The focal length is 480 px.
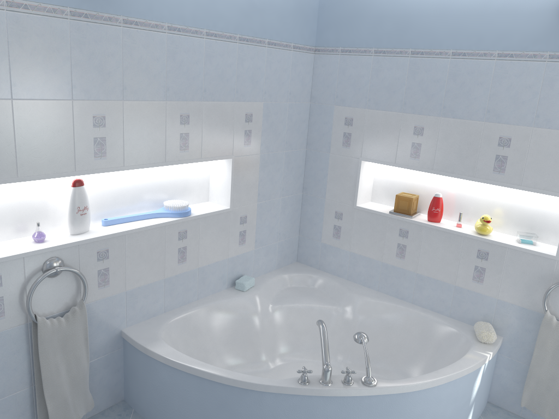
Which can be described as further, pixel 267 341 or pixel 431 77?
pixel 267 341

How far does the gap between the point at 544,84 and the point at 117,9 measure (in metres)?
2.15

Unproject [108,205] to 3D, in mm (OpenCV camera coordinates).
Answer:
(-922, -19, 2615)

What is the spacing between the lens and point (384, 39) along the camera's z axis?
303 centimetres

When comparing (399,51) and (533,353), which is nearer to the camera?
(533,353)

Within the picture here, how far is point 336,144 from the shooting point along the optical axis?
11.1 ft

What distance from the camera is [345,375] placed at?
2303mm

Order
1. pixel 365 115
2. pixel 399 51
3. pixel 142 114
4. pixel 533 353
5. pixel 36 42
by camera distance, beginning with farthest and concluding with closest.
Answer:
pixel 365 115 → pixel 399 51 → pixel 533 353 → pixel 142 114 → pixel 36 42

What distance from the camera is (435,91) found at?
2876 millimetres

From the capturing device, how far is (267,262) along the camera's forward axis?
3.49 metres

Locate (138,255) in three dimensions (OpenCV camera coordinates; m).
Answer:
(-0.76, 0.25, 2.61)

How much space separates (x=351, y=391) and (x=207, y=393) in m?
0.69

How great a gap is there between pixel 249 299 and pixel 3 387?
1443 mm

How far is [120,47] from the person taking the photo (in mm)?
2257

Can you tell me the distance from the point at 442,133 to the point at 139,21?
5.89ft

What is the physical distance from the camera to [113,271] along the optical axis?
8.22ft

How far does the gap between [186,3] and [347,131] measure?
136cm

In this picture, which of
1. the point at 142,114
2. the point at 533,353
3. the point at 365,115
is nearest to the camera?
the point at 142,114

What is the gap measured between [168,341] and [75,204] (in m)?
0.91

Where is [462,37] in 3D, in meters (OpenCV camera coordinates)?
(1.03, -0.97, 2.73)

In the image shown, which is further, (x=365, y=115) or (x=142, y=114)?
(x=365, y=115)

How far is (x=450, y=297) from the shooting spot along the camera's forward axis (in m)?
3.02

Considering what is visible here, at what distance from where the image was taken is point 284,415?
7.55ft
